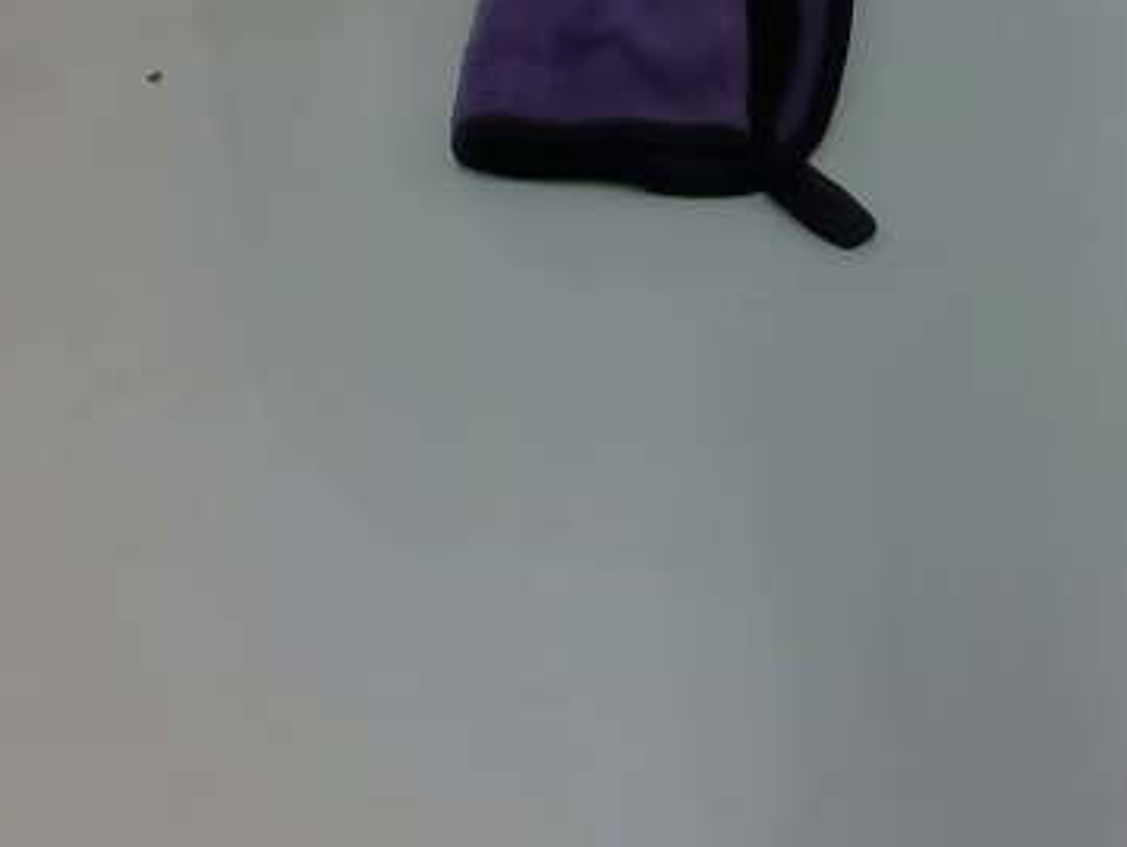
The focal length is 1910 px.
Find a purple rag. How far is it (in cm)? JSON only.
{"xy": [662, 26], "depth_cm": 58.3}
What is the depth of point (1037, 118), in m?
0.586
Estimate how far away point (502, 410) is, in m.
0.528
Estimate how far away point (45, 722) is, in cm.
47.9
